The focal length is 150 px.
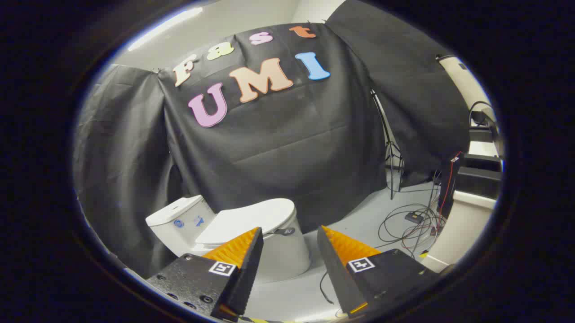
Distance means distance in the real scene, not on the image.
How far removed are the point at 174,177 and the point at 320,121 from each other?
39.00 inches

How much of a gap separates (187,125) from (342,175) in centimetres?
117.1

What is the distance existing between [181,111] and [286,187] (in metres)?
1.08

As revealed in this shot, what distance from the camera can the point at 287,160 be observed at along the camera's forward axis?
0.83 m

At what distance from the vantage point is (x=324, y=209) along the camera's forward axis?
86.8 cm

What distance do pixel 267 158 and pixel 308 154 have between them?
23.6 cm

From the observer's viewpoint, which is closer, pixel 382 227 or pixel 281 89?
pixel 382 227

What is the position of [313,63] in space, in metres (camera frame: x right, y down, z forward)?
(0.145, -0.777, 0.725)

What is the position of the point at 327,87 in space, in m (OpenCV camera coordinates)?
(0.221, -0.552, 0.758)

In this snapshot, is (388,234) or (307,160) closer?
(388,234)

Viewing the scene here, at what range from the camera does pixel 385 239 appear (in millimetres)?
453

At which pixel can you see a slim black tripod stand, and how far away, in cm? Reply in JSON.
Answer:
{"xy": [390, 152], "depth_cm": 88.0}

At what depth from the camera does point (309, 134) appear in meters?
0.81

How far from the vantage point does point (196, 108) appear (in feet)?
2.67

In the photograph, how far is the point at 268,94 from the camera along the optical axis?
2.578 ft

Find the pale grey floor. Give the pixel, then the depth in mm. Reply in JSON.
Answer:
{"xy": [355, 224], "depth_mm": 681}

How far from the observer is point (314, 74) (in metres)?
0.74

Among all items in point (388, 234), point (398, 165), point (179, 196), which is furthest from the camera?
point (398, 165)

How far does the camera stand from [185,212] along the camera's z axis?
37.6 cm
